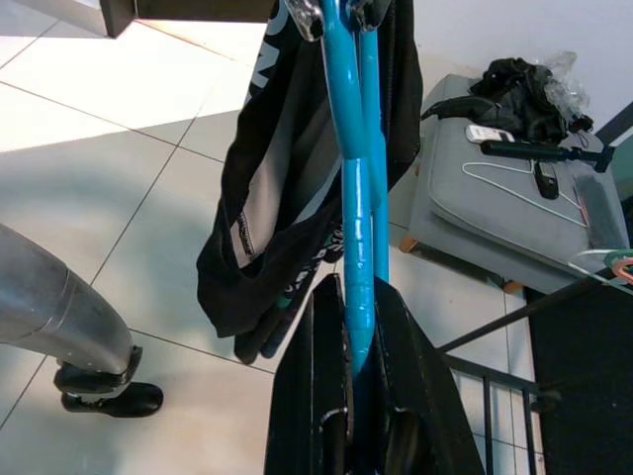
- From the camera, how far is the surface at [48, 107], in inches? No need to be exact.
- The depth is 41 inches.
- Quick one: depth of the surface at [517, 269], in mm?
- Maybe 991 millimetres.
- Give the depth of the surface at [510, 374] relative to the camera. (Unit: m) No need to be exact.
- About 1.02 metres.
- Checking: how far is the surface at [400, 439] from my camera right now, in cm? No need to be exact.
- Roughly 7 centimetres from the viewpoint.
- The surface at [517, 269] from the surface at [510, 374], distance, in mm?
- Approximately 281 millimetres.
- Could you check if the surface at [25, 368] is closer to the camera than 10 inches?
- no
